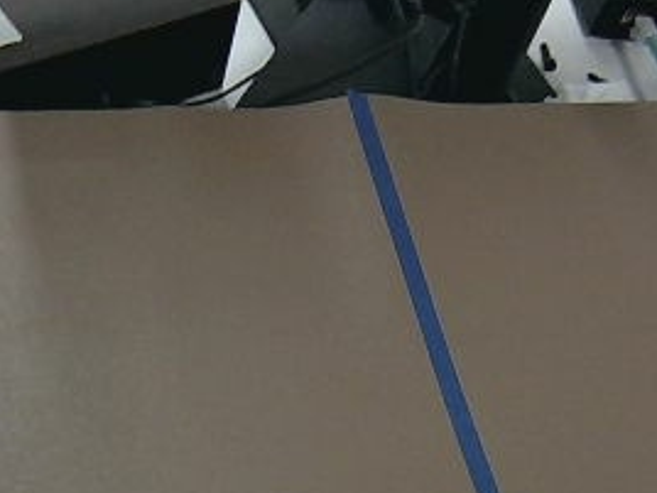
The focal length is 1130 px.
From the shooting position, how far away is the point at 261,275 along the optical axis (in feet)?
1.52

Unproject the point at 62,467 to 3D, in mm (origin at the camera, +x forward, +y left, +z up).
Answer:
(401, 96, -79)

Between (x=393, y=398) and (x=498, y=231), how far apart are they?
10.1cm

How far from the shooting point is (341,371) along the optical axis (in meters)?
0.45

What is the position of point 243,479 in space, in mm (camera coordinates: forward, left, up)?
(415, 32, -87)

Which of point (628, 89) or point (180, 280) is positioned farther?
point (628, 89)

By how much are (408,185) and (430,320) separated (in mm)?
68

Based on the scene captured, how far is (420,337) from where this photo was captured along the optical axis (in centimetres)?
46.7

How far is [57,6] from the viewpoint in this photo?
518mm

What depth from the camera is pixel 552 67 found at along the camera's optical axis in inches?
28.33

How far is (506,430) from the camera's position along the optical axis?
1.488 feet

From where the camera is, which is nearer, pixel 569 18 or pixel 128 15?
pixel 128 15

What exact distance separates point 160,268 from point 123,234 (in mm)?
21

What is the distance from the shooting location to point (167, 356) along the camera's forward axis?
0.43 metres

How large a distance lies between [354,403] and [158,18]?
8.13 inches

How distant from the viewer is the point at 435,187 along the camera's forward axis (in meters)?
0.51

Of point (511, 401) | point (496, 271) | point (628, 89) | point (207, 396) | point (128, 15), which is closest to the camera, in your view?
point (207, 396)

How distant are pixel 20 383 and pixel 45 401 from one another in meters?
0.01

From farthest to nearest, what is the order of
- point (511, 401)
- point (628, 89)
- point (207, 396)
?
point (628, 89) > point (511, 401) > point (207, 396)

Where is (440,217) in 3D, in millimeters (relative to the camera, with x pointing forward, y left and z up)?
(502, -49, 13)

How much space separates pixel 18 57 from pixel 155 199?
0.300 ft

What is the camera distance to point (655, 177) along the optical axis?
0.55 metres

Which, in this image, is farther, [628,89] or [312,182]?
[628,89]
